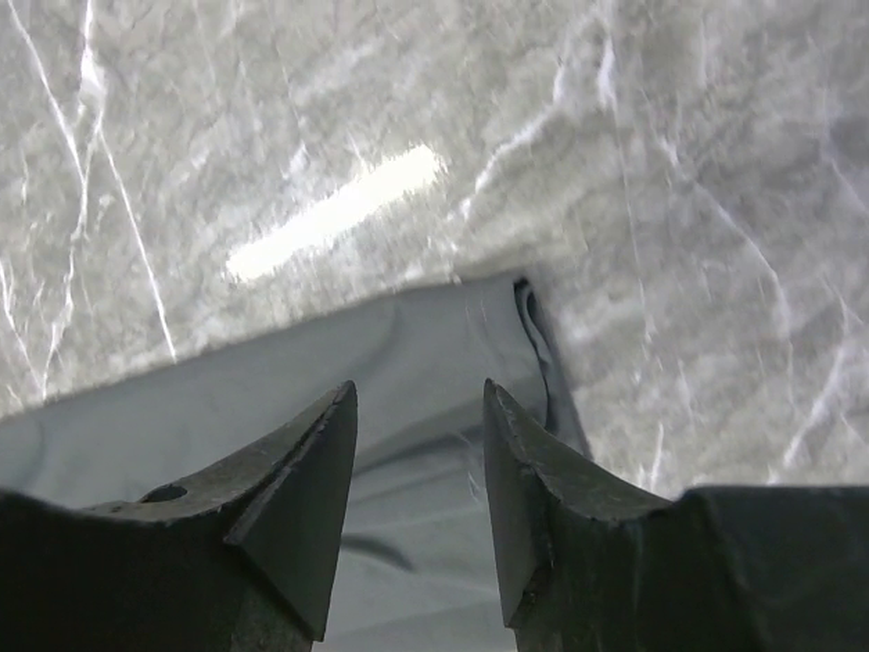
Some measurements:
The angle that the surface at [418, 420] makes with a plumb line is 87°.
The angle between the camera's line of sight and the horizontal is 64°.
